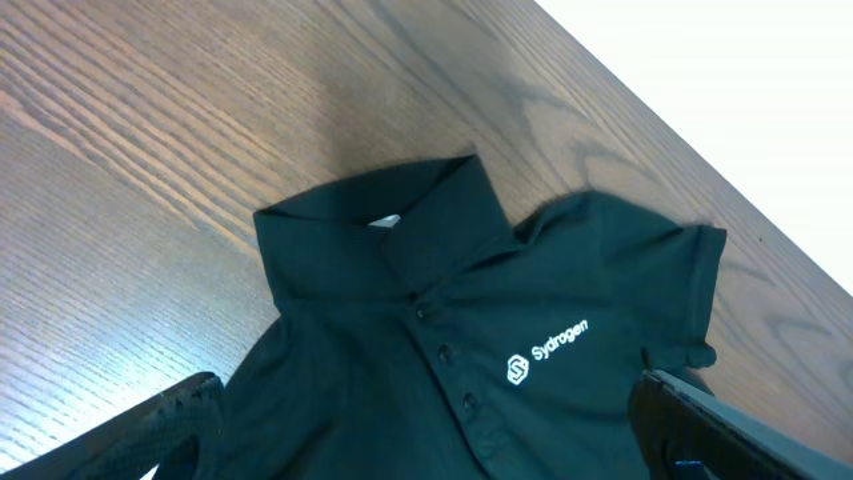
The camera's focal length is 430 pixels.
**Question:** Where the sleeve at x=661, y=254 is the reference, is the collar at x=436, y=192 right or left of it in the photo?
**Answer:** left

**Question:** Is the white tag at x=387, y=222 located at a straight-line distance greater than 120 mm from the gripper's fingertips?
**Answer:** yes

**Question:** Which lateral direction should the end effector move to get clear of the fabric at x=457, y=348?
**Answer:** left

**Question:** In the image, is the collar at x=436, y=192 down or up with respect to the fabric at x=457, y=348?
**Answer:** up

